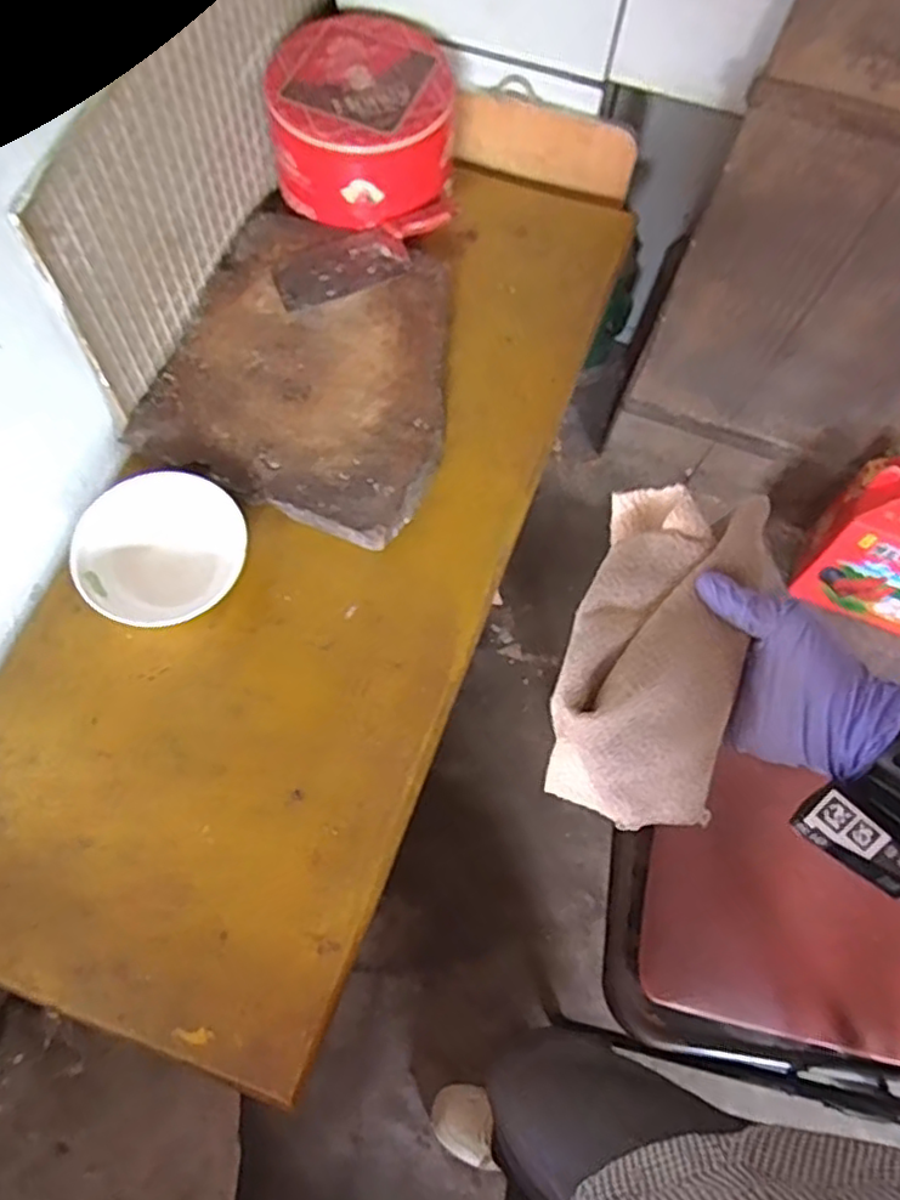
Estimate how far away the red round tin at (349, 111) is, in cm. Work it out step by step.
Edge pixels: (360, 10), (360, 232)
Actual size ≈ 30.6 cm
Size in the image = 232 - 10 = 222 px
Focal length ≈ 740 px
Distance from the camera = focal length × actual size / size in the image = 740 × 30.6 / 222 = 102.0 cm
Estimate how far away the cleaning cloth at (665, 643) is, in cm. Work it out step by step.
Edge pixels: (739, 504), (636, 832)
Actual size ≈ 21.4 cm
Size in the image = √((739 - 636)² + (832 - 504)²) = 344 px
Distance from the camera = focal length × actual size / size in the image = 740 × 21.4 / 344 = 46.0 cm
